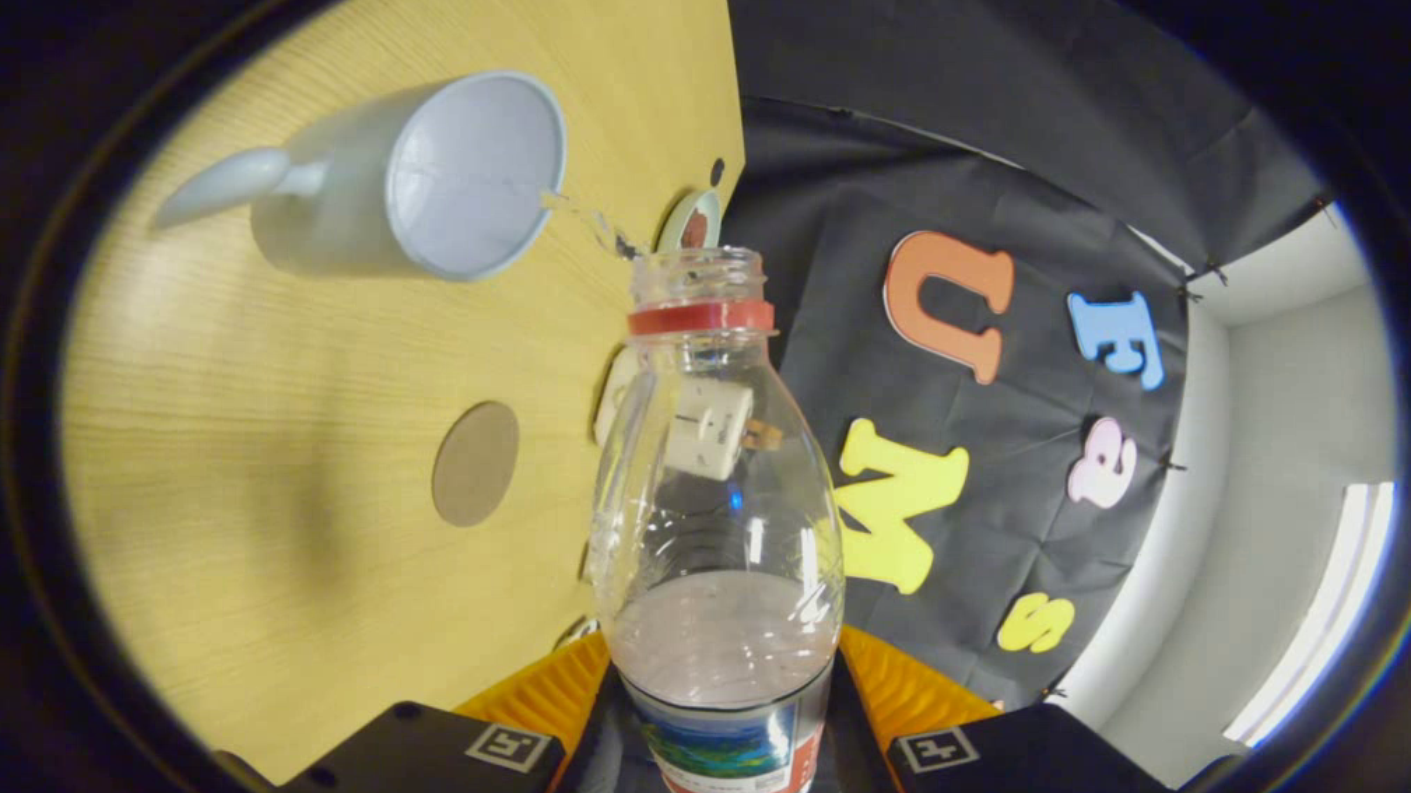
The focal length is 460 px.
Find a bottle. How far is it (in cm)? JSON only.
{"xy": [718, 579], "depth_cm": 8.9}
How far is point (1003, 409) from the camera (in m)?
0.810
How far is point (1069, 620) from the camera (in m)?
0.891
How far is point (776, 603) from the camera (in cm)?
9.1
